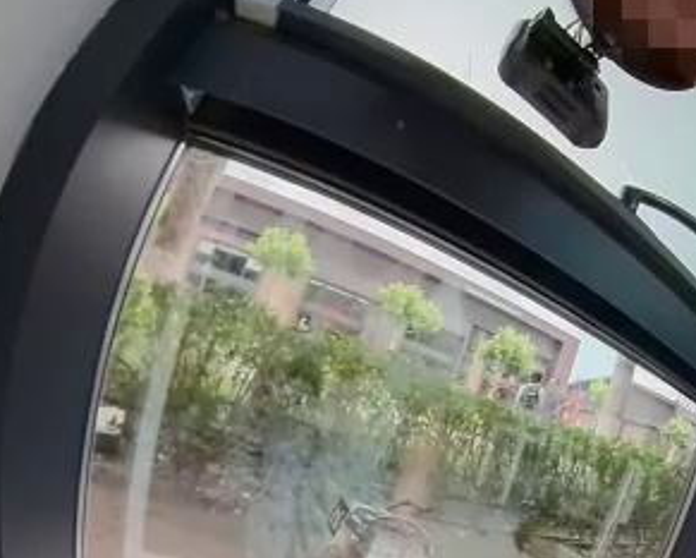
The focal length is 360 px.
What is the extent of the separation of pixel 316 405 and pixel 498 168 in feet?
0.877

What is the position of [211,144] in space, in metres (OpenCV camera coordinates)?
(-0.120, -0.119, 0.333)

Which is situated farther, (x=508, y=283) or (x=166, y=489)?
(x=508, y=283)

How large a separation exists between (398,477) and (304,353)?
0.163 m

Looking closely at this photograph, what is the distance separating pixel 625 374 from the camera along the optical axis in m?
0.392

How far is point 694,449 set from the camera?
0.404 metres

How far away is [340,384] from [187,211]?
0.209 metres

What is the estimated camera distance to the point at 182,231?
0.333 metres

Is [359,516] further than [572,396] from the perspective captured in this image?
No

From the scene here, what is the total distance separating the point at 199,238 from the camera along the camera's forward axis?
336 millimetres

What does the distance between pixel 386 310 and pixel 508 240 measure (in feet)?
0.437

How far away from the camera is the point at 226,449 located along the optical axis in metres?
0.317

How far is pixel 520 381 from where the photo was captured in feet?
1.211

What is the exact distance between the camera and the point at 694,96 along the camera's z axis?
18.58 inches

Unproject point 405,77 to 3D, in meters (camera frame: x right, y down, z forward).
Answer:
(0.037, -0.158, 0.282)

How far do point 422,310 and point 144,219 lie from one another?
261 millimetres

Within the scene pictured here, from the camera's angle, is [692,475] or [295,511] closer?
[295,511]

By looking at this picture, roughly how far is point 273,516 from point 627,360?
49.2 cm

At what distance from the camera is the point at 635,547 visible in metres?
0.360

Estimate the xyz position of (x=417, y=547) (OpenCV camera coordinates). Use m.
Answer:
(0.065, 0.298, 0.327)

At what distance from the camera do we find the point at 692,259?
1.346 feet
